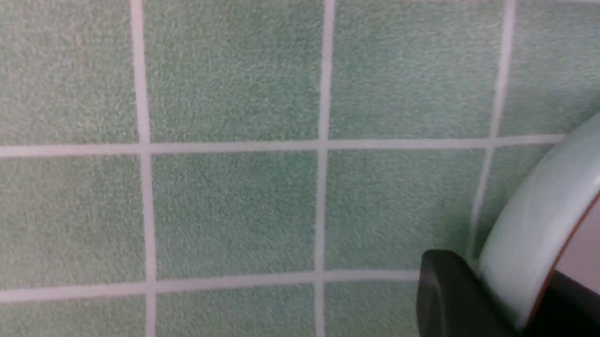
Query: Distance of the point at column 164, row 331 from the lens in centimeters?
Result: 13.3
Query: Estimate the camera's range to the point at column 90, row 95. Use centimeters.
Result: 11.3
Query: Would you say the point at column 501, row 75 sits under 8.1cm away from the camera? Answer yes or no.
Result: no
Query: What is the distance between the camera and the point at column 113, row 159 in centimeters?
Result: 11.8
Query: Give an estimate of the distance between the point at column 90, row 95 and the point at column 348, row 119. Use centimeters.
Result: 6.5
Query: How far from the camera would you say the point at column 78, row 230 is in centimeters?
Result: 12.1
Query: What's the camera depth reading for the point at column 348, row 119 in centimeters?
Result: 12.4
